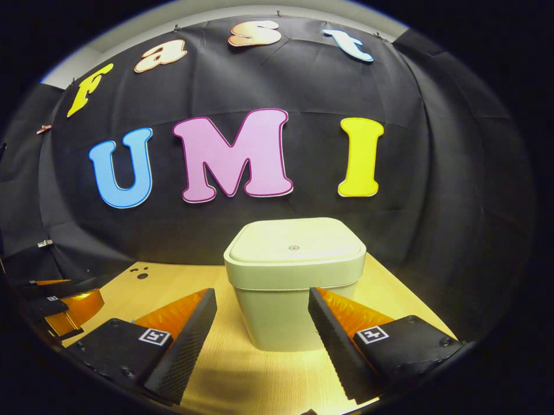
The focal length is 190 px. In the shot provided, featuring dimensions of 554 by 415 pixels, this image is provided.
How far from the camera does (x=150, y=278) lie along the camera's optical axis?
0.565m

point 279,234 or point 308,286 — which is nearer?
point 308,286

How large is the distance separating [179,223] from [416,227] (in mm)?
939

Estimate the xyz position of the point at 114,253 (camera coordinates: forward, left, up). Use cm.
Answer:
(60.6, 77.0, -24.8)

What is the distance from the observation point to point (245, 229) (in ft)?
1.093

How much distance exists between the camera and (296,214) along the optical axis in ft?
1.915

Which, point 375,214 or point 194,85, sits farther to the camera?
point 375,214

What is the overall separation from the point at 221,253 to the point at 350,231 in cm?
49.9

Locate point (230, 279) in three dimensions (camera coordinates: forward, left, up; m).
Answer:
(0.222, 0.060, -0.107)

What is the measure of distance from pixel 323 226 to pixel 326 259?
0.391ft

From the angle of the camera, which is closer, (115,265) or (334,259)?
(334,259)

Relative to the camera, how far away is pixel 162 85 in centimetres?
39.2

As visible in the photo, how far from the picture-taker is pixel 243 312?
0.779ft

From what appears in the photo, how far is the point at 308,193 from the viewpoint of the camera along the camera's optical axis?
56.0 cm

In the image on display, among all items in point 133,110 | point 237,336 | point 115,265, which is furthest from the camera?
point 115,265

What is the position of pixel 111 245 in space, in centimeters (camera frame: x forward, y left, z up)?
(58.7, 76.6, -19.7)

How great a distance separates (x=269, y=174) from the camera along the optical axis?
526 mm

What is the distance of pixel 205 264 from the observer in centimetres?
65.8

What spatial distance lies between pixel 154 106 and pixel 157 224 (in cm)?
47.6

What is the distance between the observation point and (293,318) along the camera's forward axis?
0.730 ft

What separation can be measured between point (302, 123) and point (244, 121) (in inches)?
6.43

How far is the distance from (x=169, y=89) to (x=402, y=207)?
0.945m

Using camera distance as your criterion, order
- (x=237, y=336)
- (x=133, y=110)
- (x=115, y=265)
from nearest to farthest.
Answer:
(x=237, y=336) → (x=133, y=110) → (x=115, y=265)
